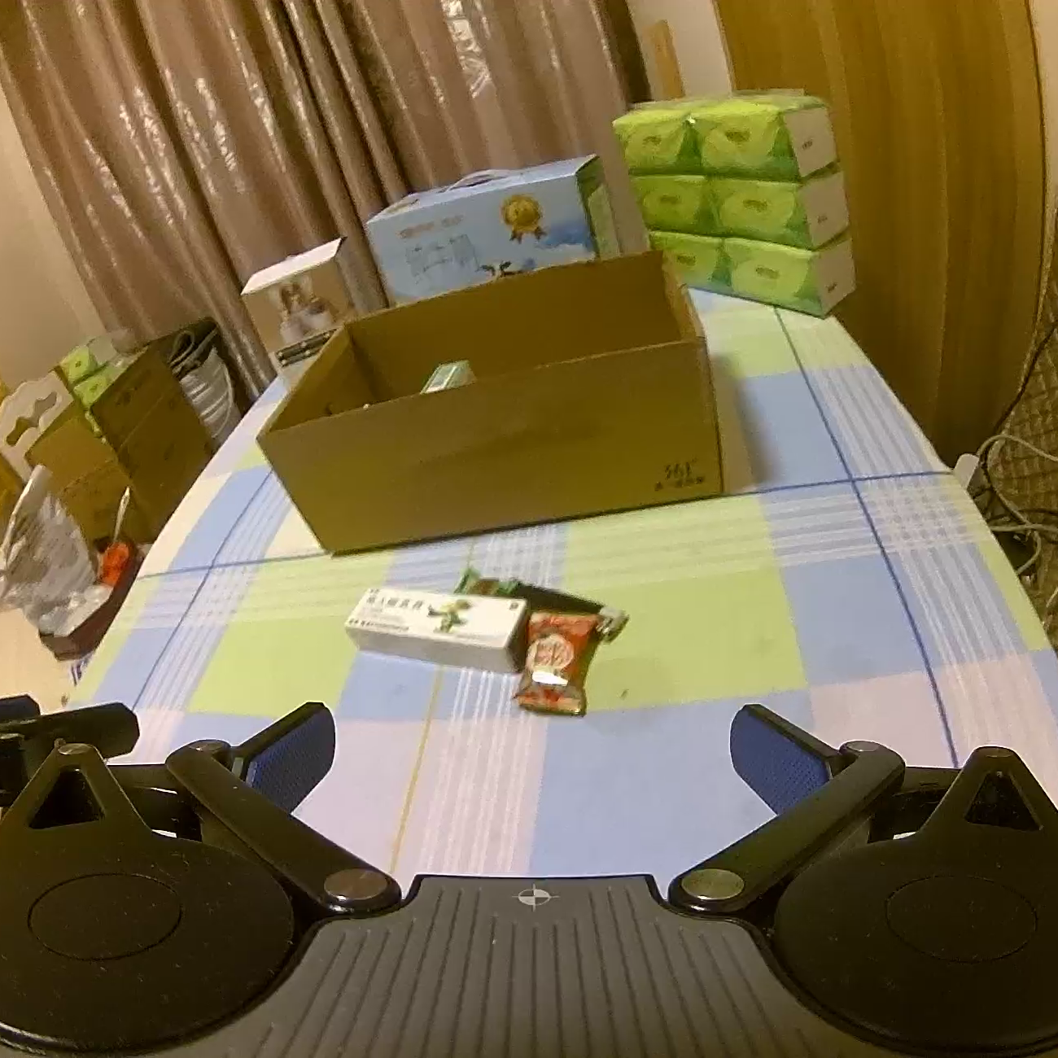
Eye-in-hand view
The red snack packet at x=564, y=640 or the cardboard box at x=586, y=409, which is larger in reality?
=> cardboard box
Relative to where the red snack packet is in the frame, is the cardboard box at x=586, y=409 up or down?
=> up
